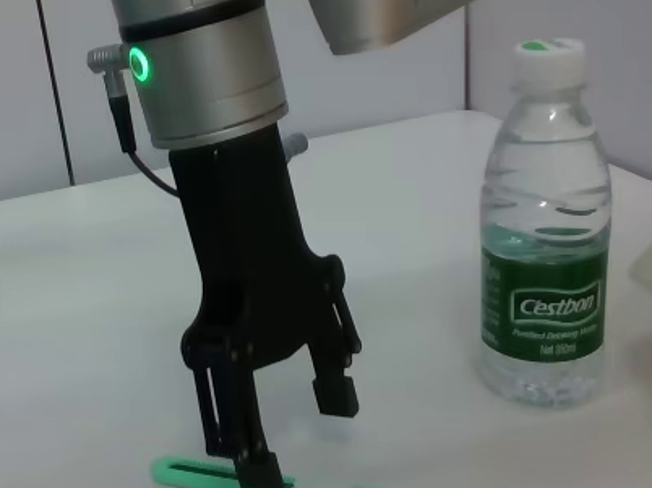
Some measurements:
Dragging the bottle near x=545, y=286 to the left in the image: away from the centre or toward the centre? Toward the centre.
If this image were displayed mirrored, would the bottle near x=545, y=286 show up on the left or right half? Left.
